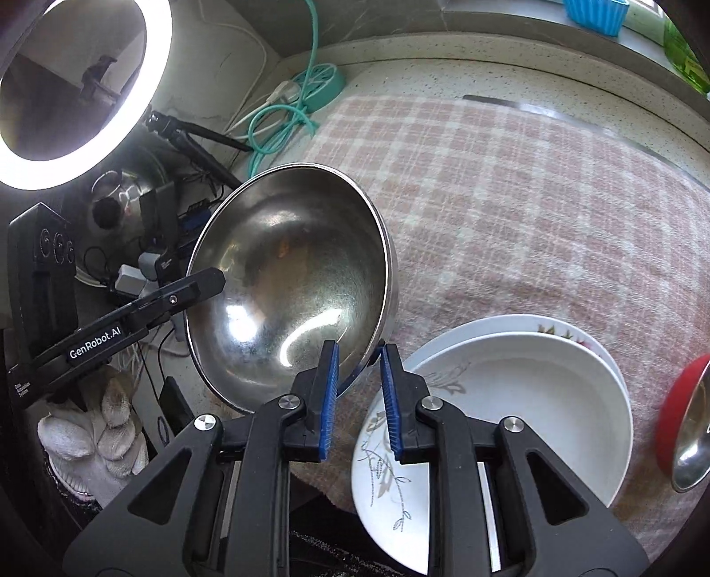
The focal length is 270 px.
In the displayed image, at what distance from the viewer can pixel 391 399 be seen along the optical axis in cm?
8.3

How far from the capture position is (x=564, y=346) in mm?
111

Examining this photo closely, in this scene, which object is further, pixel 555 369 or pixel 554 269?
pixel 554 269

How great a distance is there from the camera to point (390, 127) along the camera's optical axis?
0.26m

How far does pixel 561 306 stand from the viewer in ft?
0.52

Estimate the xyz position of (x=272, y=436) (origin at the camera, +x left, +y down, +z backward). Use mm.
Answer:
(22, 41, -62)

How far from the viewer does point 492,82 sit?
10.17 inches

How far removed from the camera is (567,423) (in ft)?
0.40

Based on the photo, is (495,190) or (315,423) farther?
(495,190)

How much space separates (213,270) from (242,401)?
0.277 ft

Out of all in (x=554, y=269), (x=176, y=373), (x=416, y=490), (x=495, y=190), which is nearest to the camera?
(x=416, y=490)

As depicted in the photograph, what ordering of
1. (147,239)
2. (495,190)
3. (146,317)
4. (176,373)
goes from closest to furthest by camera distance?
(146,317) < (495,190) < (147,239) < (176,373)

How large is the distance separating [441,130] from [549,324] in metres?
0.21

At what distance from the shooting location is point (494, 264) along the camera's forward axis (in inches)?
7.36

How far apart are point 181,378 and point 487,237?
18.25 inches

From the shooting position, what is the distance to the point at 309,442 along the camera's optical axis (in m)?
0.07

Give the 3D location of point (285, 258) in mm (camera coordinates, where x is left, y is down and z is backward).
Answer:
(46, -14, -173)

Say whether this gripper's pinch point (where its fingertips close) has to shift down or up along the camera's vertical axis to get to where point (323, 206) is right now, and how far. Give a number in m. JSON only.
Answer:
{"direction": "up", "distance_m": 0.080}

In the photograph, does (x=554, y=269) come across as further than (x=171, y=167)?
No

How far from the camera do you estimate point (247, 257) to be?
0.583 feet

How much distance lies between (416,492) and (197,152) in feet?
1.42

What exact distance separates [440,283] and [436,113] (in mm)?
189

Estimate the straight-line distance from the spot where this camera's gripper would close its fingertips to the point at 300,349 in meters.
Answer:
0.05

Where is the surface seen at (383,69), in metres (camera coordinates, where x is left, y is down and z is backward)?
(-0.045, -0.341, -0.345)

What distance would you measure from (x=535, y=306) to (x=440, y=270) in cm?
7.9

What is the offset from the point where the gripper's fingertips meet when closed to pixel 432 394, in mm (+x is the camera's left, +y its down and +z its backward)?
(-46, 34, -25)

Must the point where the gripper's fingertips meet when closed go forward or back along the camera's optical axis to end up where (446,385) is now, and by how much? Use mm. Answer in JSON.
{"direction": "forward", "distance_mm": 24}
